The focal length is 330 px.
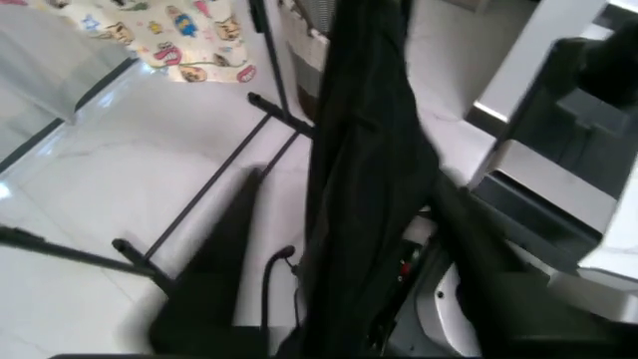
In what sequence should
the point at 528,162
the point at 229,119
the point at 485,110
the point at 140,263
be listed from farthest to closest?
the point at 229,119 > the point at 485,110 > the point at 140,263 > the point at 528,162

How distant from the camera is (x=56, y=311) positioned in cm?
97.5

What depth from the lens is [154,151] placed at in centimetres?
120.6

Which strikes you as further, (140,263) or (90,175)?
(90,175)

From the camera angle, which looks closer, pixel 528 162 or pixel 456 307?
pixel 456 307

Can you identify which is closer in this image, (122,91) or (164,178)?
(164,178)

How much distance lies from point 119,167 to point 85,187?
13.4 centimetres

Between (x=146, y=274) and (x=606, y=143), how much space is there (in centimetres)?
106.5

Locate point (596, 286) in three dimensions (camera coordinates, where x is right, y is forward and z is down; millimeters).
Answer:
(295, 338, 111)

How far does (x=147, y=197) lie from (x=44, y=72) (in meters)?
0.594

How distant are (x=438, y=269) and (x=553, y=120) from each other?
0.826 feet

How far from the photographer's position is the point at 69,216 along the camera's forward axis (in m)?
1.105

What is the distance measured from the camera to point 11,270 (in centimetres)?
103.1

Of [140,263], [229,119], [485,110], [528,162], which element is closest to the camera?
[528,162]

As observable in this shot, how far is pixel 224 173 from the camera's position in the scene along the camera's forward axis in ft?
3.802

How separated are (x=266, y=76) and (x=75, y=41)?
2.352 ft

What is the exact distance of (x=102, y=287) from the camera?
3.294 feet

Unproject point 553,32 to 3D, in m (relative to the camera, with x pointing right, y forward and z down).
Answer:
(0.645, 0.874, -0.408)

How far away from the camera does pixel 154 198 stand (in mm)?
1126

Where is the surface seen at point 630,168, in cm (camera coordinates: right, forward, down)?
(38.0, 38.9, -1.6)

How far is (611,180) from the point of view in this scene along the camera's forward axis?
385 mm

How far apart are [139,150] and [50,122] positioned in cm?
37.7

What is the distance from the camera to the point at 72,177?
1.167 m
